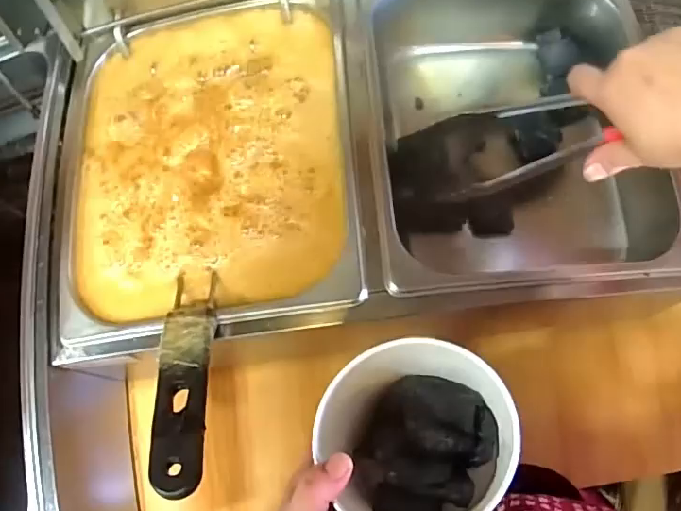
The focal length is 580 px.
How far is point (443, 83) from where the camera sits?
0.593m

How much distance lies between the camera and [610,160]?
1.198 ft

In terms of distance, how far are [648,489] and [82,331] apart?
897 millimetres

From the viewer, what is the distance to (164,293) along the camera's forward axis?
456 millimetres

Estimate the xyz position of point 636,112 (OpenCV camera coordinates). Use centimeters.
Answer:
(17.2, -9.4, 31.2)

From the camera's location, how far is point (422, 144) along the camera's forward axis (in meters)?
0.561

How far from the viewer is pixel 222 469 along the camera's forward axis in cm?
56.7

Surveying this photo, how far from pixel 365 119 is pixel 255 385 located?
291 millimetres

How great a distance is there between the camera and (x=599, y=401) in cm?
54.2

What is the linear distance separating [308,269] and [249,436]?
0.731ft

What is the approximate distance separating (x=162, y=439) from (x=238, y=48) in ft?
1.174

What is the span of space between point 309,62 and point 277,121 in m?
0.067

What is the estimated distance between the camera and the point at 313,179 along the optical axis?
18.70 inches

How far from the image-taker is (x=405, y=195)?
21.69 inches

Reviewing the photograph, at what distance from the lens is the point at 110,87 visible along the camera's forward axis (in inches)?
20.77

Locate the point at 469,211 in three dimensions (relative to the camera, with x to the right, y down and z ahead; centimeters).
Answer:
(11.8, -4.3, 53.3)

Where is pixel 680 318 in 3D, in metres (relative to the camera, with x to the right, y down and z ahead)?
(0.378, 0.056, 0.570)
